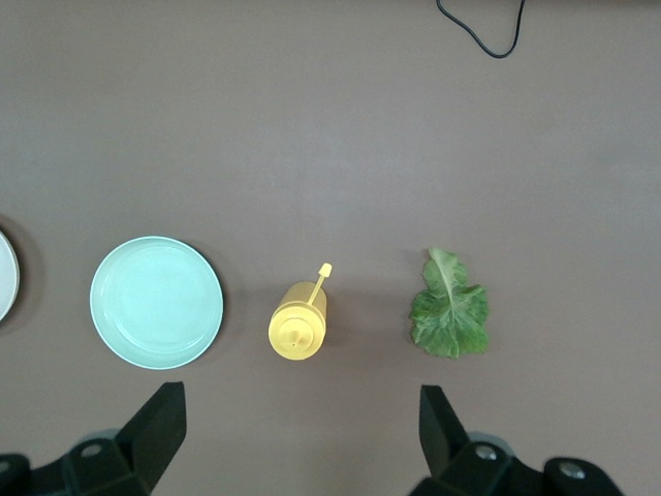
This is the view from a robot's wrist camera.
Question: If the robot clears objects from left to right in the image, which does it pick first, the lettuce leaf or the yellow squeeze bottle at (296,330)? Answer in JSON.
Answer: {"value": "the yellow squeeze bottle"}

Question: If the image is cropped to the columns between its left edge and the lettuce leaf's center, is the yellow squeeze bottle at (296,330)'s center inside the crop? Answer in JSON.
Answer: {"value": "yes"}

